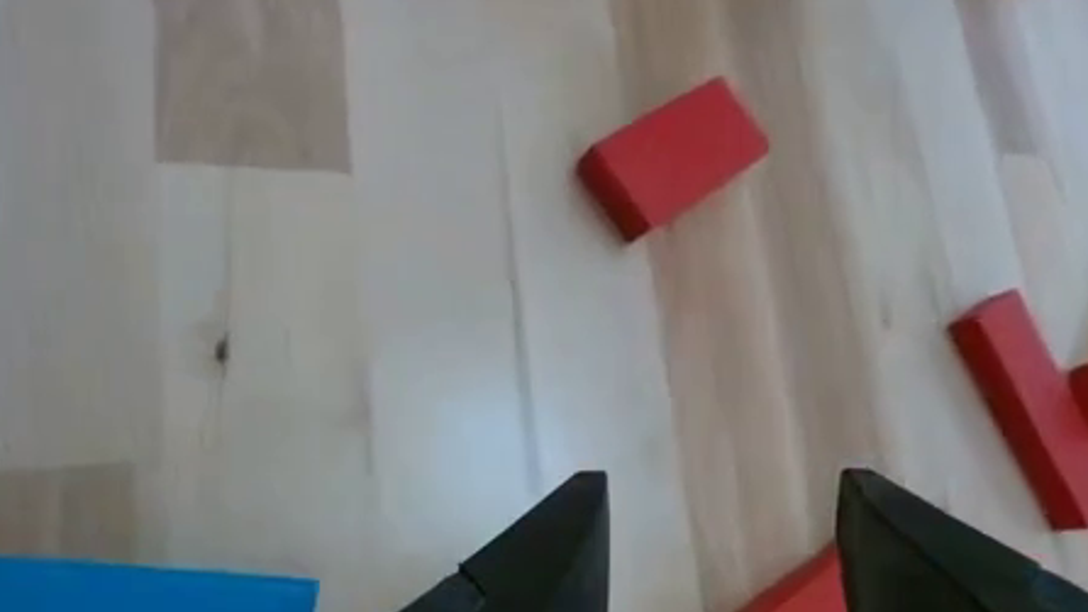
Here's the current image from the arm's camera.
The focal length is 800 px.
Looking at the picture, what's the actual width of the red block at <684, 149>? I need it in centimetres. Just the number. 3.1
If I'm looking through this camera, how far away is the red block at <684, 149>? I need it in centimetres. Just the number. 24.7
